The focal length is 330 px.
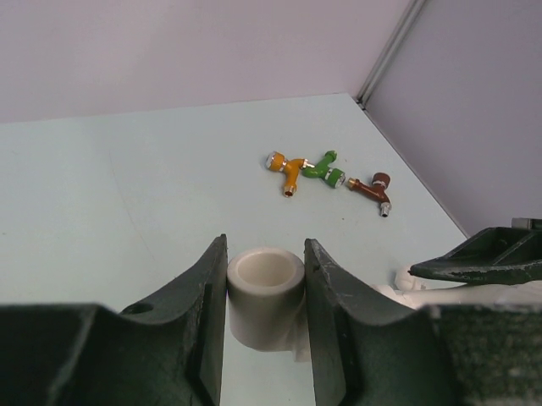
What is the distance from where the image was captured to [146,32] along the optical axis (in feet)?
1.909

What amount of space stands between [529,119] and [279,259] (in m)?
0.734

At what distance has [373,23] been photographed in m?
0.794

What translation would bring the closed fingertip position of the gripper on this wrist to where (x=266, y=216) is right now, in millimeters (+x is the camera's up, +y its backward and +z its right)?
(-4, -487, -13)

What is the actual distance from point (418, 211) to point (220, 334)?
2.459 ft

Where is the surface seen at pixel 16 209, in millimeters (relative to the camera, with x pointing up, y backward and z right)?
(-6, -517, -407)

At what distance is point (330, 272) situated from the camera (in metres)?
0.101

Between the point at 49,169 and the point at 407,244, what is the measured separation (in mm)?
700

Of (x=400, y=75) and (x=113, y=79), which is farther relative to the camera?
(x=400, y=75)

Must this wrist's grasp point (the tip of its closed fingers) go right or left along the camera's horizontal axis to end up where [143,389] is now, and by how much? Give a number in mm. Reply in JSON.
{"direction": "left", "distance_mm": 19}

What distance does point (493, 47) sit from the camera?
681 millimetres

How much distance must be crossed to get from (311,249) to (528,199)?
756mm

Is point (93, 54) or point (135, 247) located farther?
point (93, 54)

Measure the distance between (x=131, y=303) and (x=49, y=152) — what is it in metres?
0.329

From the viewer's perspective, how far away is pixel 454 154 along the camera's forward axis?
79.7cm

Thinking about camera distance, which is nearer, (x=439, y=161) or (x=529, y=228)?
(x=529, y=228)

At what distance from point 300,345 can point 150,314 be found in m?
0.100

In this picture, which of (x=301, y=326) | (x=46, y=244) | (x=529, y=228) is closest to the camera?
(x=301, y=326)

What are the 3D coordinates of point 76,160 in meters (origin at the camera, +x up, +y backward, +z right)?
(0.082, -0.598, -0.360)

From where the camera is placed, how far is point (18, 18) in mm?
486

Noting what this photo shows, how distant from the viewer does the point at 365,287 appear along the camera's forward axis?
0.090m

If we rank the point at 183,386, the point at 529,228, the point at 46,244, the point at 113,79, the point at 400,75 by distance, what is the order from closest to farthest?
the point at 183,386 → the point at 529,228 → the point at 46,244 → the point at 113,79 → the point at 400,75

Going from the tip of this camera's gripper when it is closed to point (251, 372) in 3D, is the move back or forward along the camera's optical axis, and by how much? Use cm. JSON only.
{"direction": "forward", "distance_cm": 32.3}

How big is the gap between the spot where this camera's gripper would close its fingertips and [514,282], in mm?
124

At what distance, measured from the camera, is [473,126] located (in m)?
0.746

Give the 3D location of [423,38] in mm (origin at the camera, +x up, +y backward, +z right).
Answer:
(411, -807, 367)

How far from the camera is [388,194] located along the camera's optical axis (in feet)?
2.510
